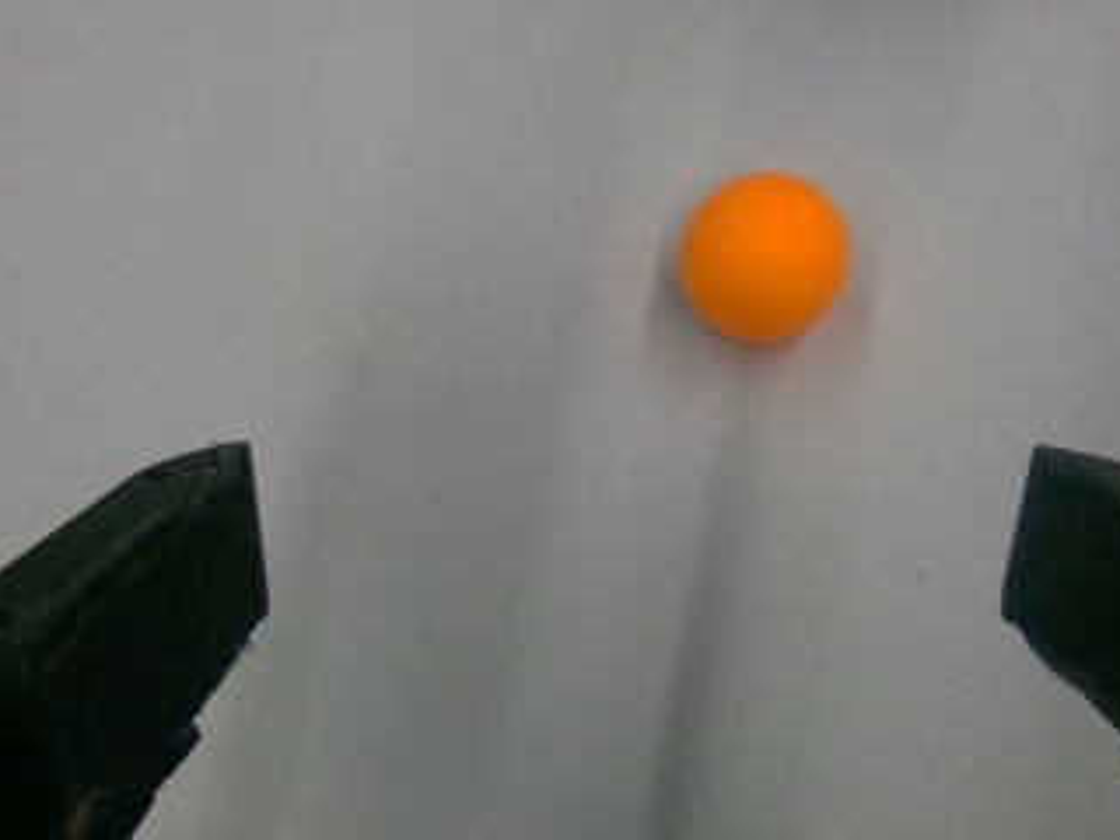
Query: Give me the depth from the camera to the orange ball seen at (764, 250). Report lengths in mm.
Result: approx. 170 mm
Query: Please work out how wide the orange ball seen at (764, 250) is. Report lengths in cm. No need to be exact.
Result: approx. 4 cm
